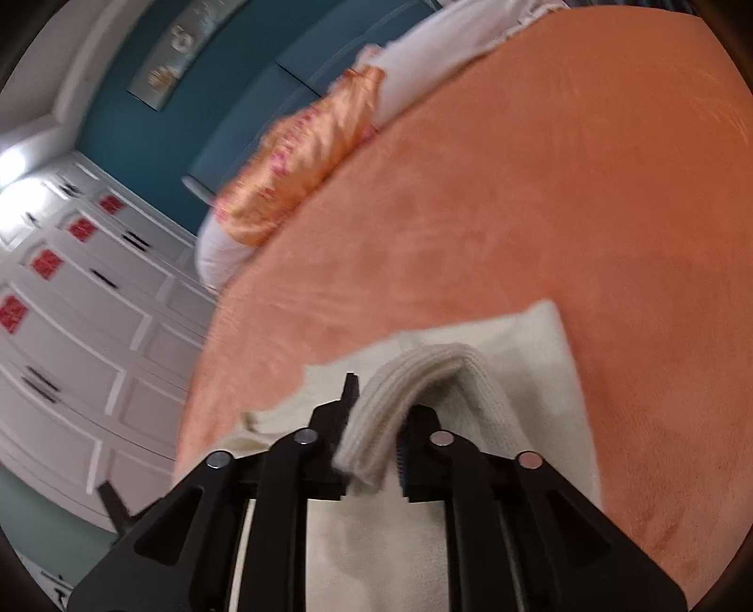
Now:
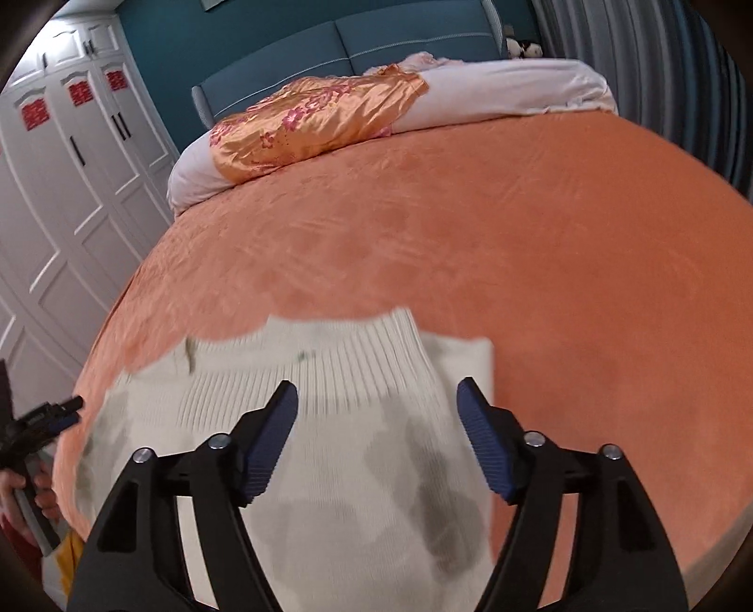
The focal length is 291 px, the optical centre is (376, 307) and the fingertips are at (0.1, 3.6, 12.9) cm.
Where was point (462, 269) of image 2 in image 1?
[490, 226]
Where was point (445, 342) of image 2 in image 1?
[498, 325]
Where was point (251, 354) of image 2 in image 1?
[302, 410]
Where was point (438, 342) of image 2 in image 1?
[491, 330]
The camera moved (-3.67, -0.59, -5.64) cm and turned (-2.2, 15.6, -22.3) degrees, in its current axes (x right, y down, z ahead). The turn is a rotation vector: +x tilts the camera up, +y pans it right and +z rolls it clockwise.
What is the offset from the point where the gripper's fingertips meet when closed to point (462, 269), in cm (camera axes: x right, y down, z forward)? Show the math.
Same point in image 1: (490, 226)
Lens distortion: too large to triangulate
Estimated depth ≈ 28.7 cm
Right of the camera ≈ 8.8 cm
Down from the camera ≈ -3.9 cm
From the fingertips = (right, down, depth) - fingertips = (8.8, -3.9, 28.7) - (0.1, 3.6, 12.9) = (8.7, -7.5, 15.8) cm
Between the fingers? no
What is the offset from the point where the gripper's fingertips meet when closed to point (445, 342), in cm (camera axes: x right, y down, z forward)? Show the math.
Same point in image 1: (498, 325)
Lens distortion: small
Without the rotation = (498, 325) rotated by (2.2, -15.6, 22.3) degrees = (402, 340)
Parallax in x = 402 - 445 = -43 px
Pixels from centre = 402 - 376 = 26 px
Depth = (focal length × move right - pixels from centre × move ahead) / parallax = (291 × (-3.67) - 26 × (-5.64)) / (-43) = (-1067.97 - (-146.64)) / (-43) = -921.33 / (-43) = 21.4 cm
Right of the camera = (x - centre x) × depth / focal length = (445 - 376) × 21.4 / 291 = 5.1 cm
Down from the camera = (y - centre y) × depth / focal length = (342 - 307) × 21.4 / 291 = 2.6 cm
From the fingertips = (right, down, depth) - fingertips = (5.1, 2.6, 21.4) - (0.1, 3.6, 12.9) = (5.0, -1.0, 8.5) cm
Between the fingers? no
